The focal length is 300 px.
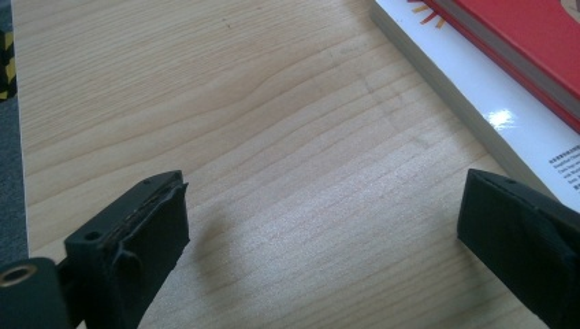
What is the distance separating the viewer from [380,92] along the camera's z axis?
126 mm

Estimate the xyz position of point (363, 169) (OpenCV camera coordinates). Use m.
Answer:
(0.028, 0.002, 0.113)

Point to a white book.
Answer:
(478,117)

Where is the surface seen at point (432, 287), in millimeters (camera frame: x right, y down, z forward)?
(46, 39, 95)

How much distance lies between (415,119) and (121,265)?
110 mm

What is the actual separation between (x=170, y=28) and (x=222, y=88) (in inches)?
2.02

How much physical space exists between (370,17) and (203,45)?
83 mm

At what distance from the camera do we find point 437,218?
4.07 inches

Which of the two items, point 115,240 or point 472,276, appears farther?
point 472,276

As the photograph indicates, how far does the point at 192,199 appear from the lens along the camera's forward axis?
115 millimetres

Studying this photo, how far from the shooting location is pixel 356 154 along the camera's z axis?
0.380ft

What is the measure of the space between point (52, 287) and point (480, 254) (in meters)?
0.098

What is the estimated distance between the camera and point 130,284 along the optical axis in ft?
0.207

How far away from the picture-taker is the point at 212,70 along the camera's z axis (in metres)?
0.139

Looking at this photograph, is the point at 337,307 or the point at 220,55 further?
the point at 220,55

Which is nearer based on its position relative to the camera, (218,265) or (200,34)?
(218,265)

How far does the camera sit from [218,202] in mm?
114

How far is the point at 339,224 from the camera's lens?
0.349 ft
